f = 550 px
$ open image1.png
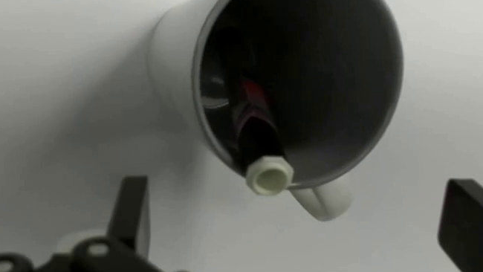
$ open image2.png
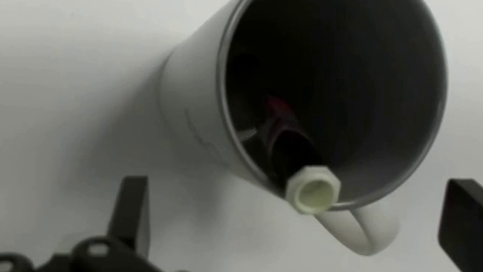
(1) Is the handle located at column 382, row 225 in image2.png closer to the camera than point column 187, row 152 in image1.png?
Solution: yes
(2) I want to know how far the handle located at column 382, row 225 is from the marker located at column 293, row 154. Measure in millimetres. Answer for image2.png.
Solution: 62 millimetres
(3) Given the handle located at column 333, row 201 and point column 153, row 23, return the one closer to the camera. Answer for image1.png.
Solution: the handle located at column 333, row 201
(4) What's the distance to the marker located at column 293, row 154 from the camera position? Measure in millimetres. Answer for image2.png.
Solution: 178 millimetres
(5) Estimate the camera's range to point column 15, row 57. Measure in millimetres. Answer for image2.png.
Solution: 266 millimetres
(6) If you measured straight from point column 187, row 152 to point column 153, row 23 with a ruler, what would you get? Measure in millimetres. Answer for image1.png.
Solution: 79 millimetres
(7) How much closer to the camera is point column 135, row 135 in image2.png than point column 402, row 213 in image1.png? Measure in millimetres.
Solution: 100 millimetres
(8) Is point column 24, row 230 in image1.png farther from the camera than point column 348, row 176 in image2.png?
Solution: yes
